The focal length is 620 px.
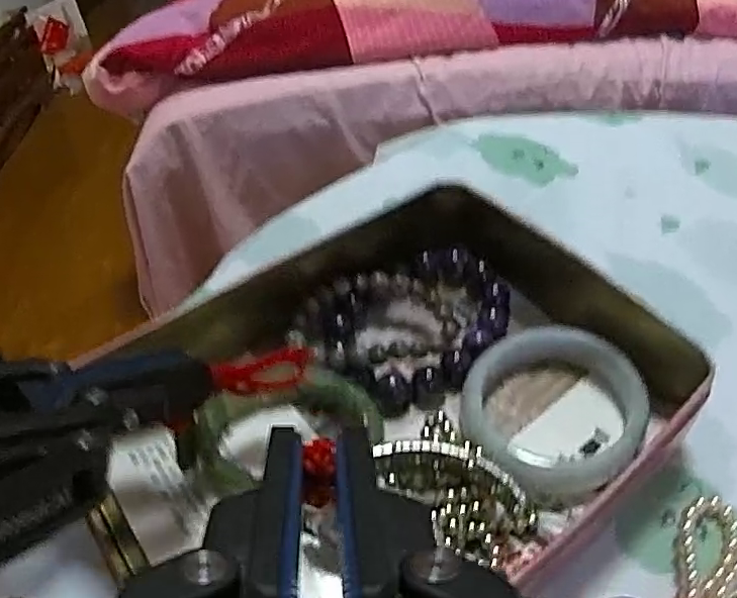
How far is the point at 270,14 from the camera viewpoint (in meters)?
0.810

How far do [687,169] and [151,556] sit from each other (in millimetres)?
342

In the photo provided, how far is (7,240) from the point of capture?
1480 millimetres

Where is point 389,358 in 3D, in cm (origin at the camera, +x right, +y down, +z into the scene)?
(0.8, 2.3, 24.3)

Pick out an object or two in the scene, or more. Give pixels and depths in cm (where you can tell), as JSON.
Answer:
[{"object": "open pink tin", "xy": [652, 460], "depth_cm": 18.1}, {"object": "pearl bow", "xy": [732, 571], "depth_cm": 17.6}, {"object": "pale jade bangle", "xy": [561, 409]}, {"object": "bed", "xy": [531, 25], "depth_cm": 79.4}, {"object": "red cord", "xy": [263, 374]}, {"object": "green bangle", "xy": [219, 420]}]

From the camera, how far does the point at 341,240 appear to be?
0.829 ft

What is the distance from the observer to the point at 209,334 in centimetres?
23.8

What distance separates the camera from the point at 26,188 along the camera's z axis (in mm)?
1662

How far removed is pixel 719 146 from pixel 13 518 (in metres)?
0.404

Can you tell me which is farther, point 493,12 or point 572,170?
point 493,12

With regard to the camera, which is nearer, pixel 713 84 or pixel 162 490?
pixel 162 490

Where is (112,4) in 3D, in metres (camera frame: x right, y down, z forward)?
(-1.474, -1.746, 3.132)

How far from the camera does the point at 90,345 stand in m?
1.173

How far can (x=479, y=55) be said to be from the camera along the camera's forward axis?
2.620ft

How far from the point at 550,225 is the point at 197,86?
0.674 metres

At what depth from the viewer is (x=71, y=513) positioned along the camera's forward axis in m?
0.123

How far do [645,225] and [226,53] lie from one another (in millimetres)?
680

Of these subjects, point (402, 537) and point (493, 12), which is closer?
point (402, 537)
